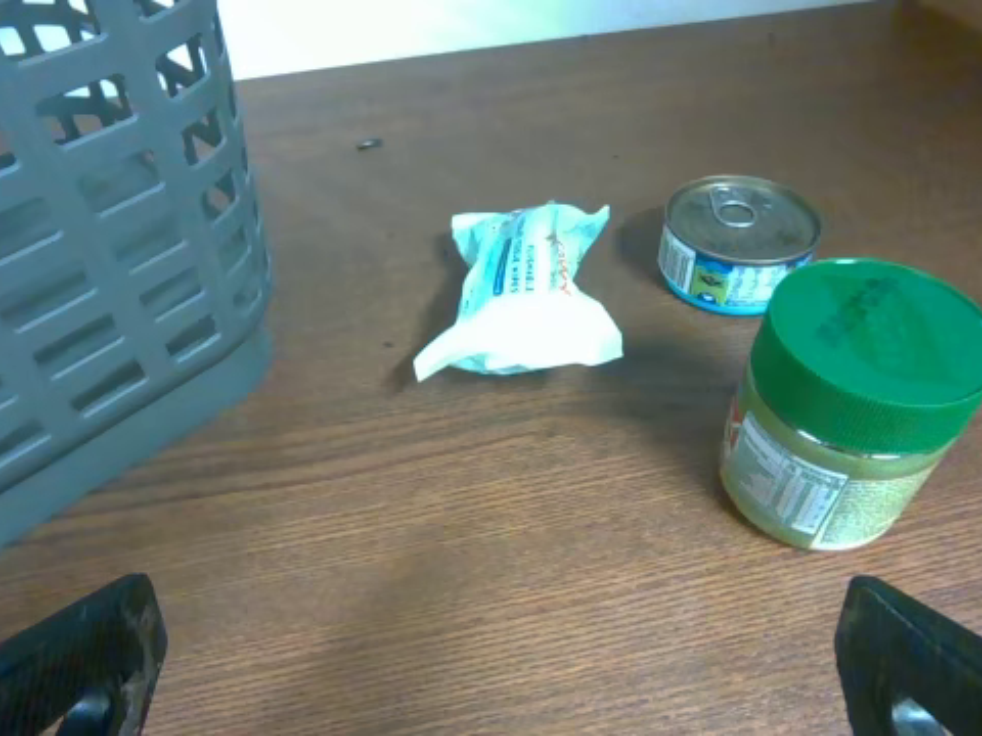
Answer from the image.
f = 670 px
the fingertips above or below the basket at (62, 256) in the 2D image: below
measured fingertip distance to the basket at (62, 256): 7 inches
